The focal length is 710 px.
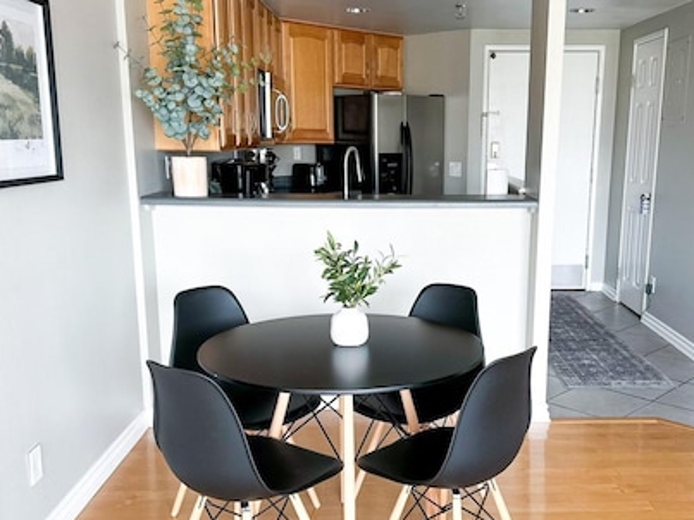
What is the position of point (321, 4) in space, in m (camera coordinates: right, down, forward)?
(-0.16, -1.66, 4.75)

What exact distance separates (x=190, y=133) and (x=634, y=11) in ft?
11.3

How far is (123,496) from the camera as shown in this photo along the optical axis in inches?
114

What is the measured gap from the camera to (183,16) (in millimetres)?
3265

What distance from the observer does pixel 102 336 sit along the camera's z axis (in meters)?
3.11

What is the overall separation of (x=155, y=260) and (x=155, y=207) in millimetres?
269

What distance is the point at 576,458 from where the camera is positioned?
3114mm

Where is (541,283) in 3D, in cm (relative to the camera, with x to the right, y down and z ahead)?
(96, 11, 344)

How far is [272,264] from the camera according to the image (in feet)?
12.0

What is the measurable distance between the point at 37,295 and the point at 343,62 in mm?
3732

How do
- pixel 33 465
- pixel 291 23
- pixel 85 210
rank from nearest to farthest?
pixel 33 465
pixel 85 210
pixel 291 23

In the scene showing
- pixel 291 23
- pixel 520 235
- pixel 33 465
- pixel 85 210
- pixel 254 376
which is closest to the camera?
pixel 254 376

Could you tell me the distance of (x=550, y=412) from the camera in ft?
12.1

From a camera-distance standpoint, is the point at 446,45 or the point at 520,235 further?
the point at 446,45

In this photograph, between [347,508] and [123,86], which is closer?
[347,508]

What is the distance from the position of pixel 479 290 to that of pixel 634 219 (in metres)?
2.57

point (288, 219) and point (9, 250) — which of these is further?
point (288, 219)

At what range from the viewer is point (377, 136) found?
5782 millimetres

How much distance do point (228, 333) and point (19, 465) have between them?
0.78 meters

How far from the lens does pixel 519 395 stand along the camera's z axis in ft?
6.43

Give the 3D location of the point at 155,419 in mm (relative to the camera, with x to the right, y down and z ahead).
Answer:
(-527, 444, 2021)

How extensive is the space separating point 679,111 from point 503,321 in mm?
2266

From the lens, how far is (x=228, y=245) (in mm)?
3652
